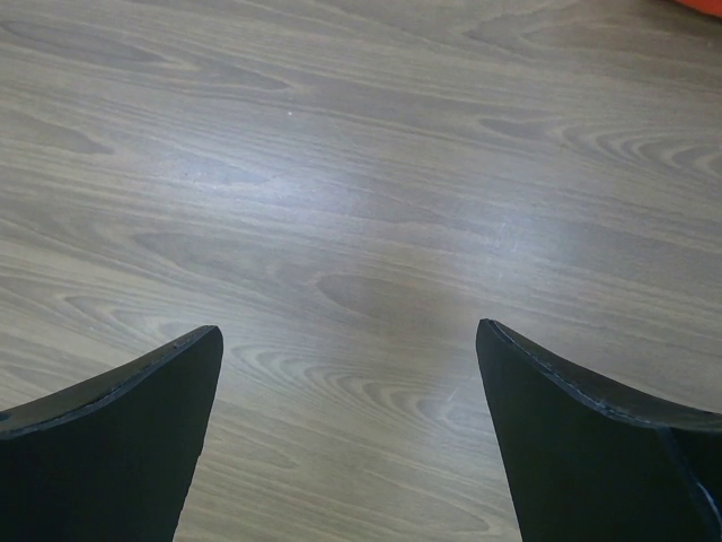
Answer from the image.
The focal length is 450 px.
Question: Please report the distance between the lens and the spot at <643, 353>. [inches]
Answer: ~12.0 inches

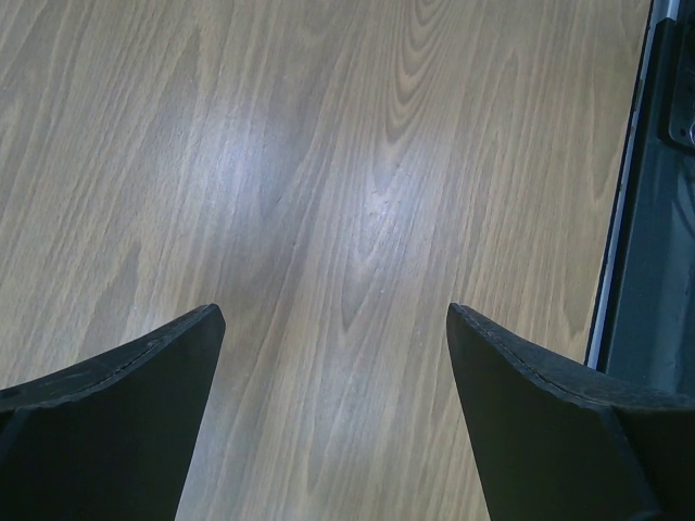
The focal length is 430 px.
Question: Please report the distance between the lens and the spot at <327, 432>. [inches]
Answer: ~10.1 inches

